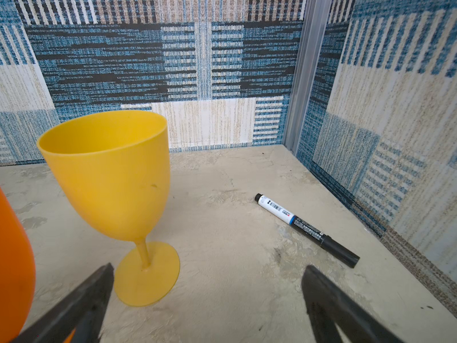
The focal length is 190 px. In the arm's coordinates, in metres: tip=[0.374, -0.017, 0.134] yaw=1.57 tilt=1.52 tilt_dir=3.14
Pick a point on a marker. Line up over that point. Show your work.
Marker: pixel (327, 243)
Where the gripper would land: below the image
Error right in the image ≈ 0.150 m
Error up in the image ≈ 0.107 m
Image right, in the arm's axes = (cos(yaw), sin(yaw)) = (cos(1.57), sin(1.57)) = (0.001, 1.000)
Image up, in the arm's axes = (-sin(yaw), cos(yaw)) = (-1.000, 0.001)
Move = error right * image right + error up * image up = 0.150 * (0.001, 1.000) + 0.107 * (-1.000, 0.001) = (-0.107, 0.150) m
Goal = tip + move = (0.374, -0.017) + (-0.107, 0.150) = (0.267, 0.133) m
Length of the move = sqrt((-0.107)^2 + 0.150^2) = 0.184 m
Lined up already (within 0.02 m)? 0.184 >= 0.02, so no
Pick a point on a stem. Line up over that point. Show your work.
Stem: pixel (140, 251)
Where the gripper would land: below the image
Error right in the image ≈ -0.069 m
Error up in the image ≈ 0.079 m
Image right, in the arm's axes = (cos(yaw), sin(yaw)) = (cos(1.57), sin(1.57)) = (0.001, 1.000)
Image up, in the arm's axes = (-sin(yaw), cos(yaw)) = (-1.000, 0.001)
Move = error right * image right + error up * image up = -0.069 * (0.001, 1.000) + 0.079 * (-1.000, 0.001) = (-0.079, -0.069) m
Goal = tip + move = (0.374, -0.017) + (-0.079, -0.069) = (0.295, -0.086) m
Length of the move = sqrt((-0.079)^2 + (-0.069)^2) = 0.105 m
Lined up already (within 0.02 m)? 0.105 >= 0.02, so no
